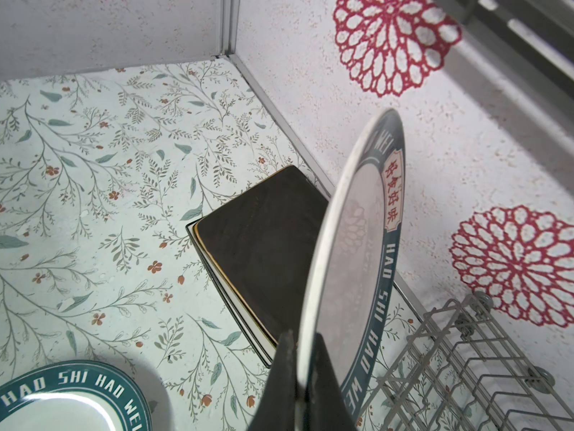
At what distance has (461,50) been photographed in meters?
0.274

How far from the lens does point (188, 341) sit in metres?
0.328

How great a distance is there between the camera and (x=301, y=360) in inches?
2.97

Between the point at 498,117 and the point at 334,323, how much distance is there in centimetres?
30.8

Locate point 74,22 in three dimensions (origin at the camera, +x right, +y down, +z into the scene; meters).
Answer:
(-0.406, -0.347, 0.481)

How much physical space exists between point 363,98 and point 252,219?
10.67 inches

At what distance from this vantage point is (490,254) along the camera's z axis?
0.337 meters

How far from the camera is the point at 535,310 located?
1.038ft

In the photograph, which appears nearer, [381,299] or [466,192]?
[381,299]

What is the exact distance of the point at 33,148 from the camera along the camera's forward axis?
15.41 inches

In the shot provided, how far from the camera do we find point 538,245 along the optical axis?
0.938 ft

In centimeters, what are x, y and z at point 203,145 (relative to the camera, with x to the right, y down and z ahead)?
(-15.9, -12.7, 47.5)

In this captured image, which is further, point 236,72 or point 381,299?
point 236,72

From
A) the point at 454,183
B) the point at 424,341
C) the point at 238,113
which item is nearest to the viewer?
the point at 454,183

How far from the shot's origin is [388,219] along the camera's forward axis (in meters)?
0.199

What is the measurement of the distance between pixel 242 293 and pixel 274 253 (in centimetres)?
6.9

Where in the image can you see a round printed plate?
(356, 261)

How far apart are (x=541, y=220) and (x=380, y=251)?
243 mm
